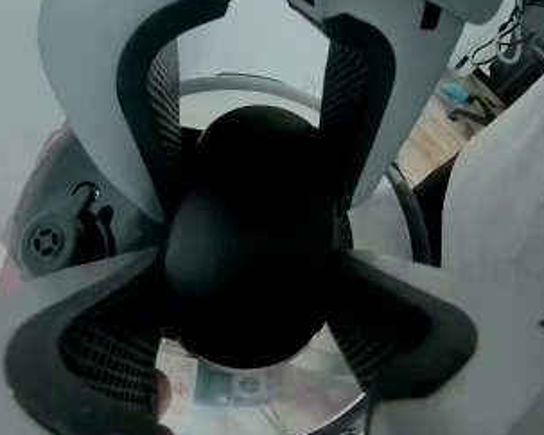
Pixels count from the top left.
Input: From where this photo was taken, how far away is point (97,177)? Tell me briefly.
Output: It's about 10.6 cm away.
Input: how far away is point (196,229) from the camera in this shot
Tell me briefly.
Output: It's roughly 9.0 cm from the lens.
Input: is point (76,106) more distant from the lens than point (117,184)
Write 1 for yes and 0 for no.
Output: 0
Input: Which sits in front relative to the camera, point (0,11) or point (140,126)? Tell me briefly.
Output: Point (140,126) is the nearer one.
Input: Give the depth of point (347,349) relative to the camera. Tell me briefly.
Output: Its depth is about 9.4 cm.
